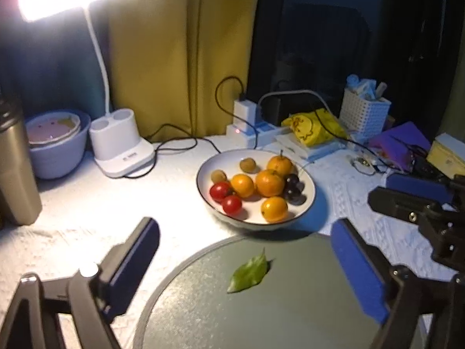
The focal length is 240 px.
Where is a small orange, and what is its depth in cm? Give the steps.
Pixel: (242, 182)
Edge pixels: (234, 176), (252, 194)
Span in the image = √((252 - 234)² + (194 - 176)²) = 25 px
True span ≈ 3.7 cm
Depth = focal length × true span / span in the image = 240 × 3.7 / 25 = 35.5 cm
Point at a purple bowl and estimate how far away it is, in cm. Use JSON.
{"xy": [57, 160], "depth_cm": 28.8}
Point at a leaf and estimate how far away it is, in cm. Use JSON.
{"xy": [250, 273], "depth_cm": 24.2}
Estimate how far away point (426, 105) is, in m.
0.817
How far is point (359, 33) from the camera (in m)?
0.651
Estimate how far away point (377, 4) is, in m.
0.624
